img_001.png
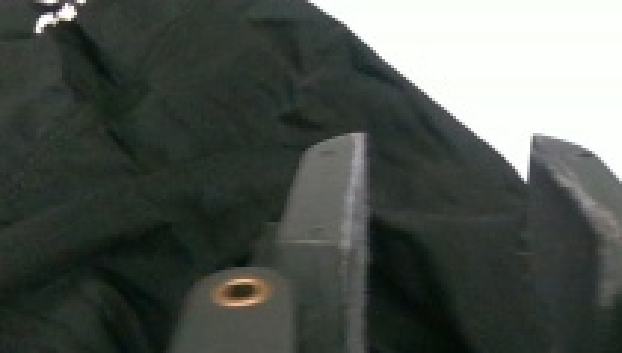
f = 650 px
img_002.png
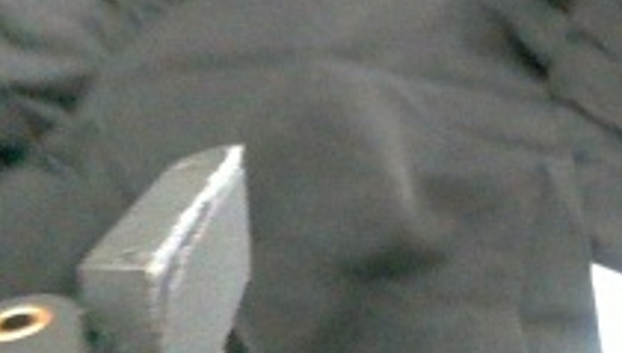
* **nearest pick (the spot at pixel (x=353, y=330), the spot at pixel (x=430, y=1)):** The spot at pixel (x=353, y=330).
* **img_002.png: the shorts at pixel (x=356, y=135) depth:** 0.175m.
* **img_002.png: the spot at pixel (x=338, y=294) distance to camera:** 0.156m.
